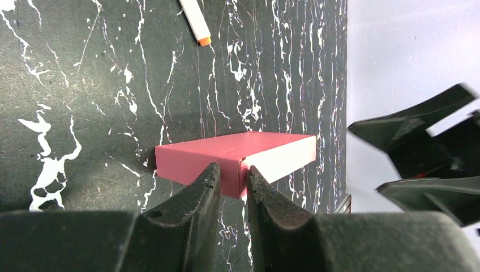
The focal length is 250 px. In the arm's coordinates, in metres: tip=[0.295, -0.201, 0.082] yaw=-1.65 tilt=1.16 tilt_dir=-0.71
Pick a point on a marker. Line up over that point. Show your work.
Marker: pixel (197, 28)
Spot straight below the gripper: (171, 160)
Error right in the picture ≈ 0.034 m
Error up in the picture ≈ 0.110 m
Picture right, in the arm's axes = (cos(yaw), sin(yaw)) = (cos(-1.65), sin(-1.65)) = (-0.079, -0.997)
Picture up, in the arm's axes = (-sin(yaw), cos(yaw)) = (0.997, -0.079)
Move = error right · picture right + error up · picture up = 0.034 · (-0.079, -0.997) + 0.110 · (0.997, -0.079) = (0.107, -0.043) m
New position = tip + move = (0.295, -0.201) + (0.107, -0.043) = (0.402, -0.244) m
Length of the move = √(0.107² + (-0.043)²) = 0.115 m
Lined up to begin with (within 0.02 m)? 0.115 ≥ 0.02, so no
